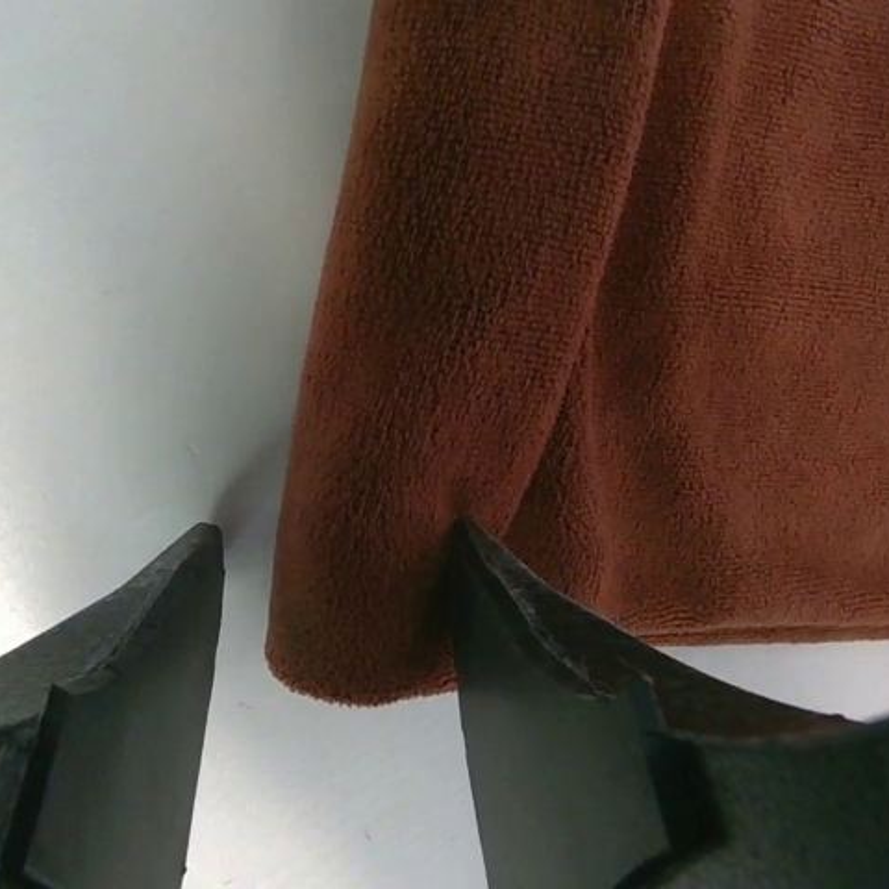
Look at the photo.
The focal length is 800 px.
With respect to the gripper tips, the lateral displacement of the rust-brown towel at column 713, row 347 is 78 mm to the right.
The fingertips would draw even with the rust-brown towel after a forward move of 37 mm.
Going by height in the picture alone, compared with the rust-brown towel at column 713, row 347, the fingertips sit lower.
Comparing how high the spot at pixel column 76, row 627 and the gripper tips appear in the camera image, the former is lower.
